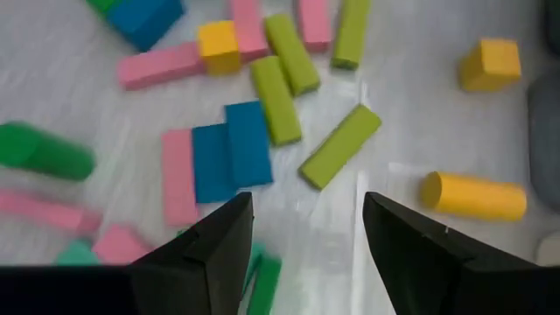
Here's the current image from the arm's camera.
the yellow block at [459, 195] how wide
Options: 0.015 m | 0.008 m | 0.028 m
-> 0.028 m
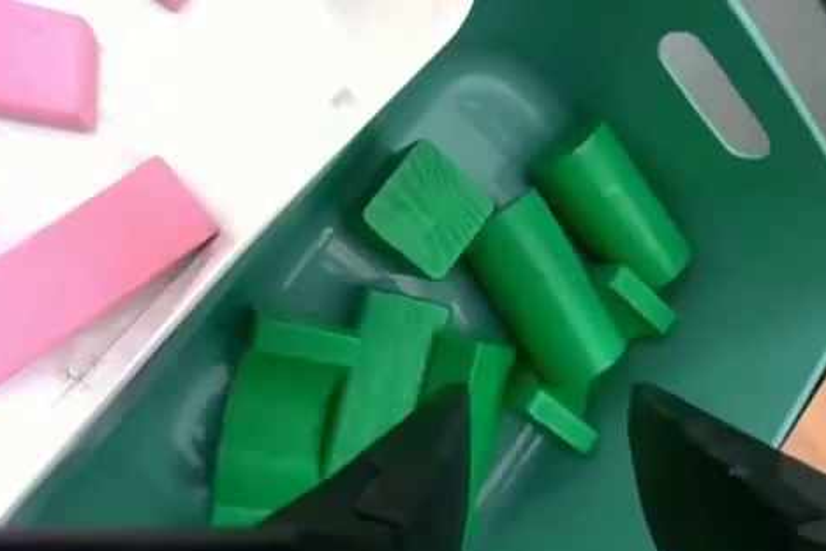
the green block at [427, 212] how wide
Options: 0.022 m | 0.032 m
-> 0.032 m
